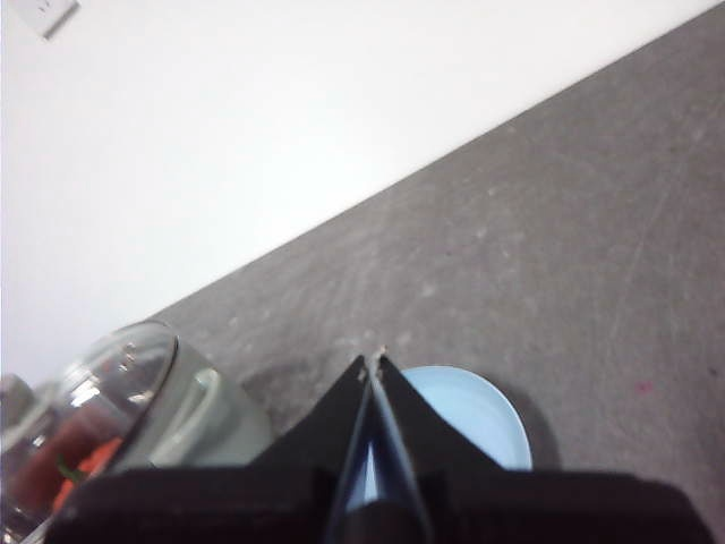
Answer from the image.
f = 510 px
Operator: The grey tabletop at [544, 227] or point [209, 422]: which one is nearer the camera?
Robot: point [209, 422]
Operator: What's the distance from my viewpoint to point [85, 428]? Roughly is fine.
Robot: approximately 0.47 metres
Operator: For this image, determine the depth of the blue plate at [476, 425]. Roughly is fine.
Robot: approximately 0.34 metres
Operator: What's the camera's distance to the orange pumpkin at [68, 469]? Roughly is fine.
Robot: approximately 0.43 metres
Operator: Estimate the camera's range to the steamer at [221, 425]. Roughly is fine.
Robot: approximately 0.36 metres
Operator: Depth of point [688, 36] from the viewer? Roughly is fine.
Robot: approximately 0.61 metres
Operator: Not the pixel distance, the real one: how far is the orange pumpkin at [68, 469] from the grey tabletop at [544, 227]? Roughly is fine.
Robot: approximately 0.47 metres
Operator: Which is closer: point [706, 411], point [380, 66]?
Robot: point [706, 411]
